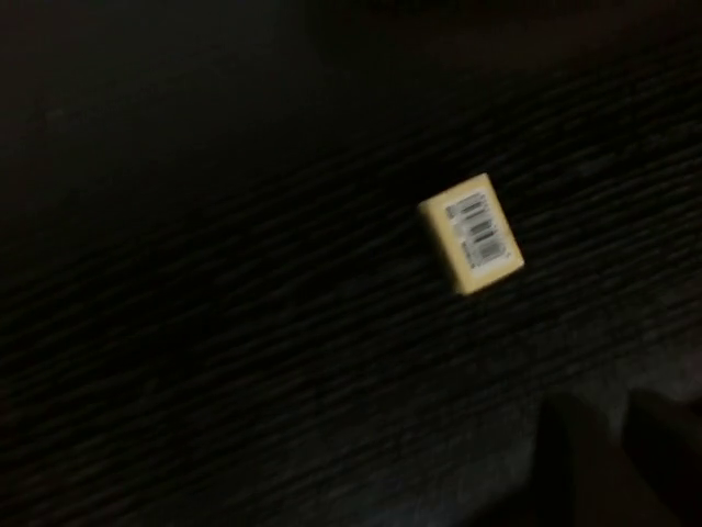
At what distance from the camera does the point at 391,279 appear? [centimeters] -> 20.5 cm
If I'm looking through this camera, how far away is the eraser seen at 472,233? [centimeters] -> 20.5 cm
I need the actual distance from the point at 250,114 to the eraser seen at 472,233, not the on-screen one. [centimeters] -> 7.6 cm
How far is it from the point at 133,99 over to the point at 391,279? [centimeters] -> 9.3 cm
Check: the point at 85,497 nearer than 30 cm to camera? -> yes
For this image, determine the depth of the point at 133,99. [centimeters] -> 19.3 cm
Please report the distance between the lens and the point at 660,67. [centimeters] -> 21.9 cm
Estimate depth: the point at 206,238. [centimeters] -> 19.7 cm
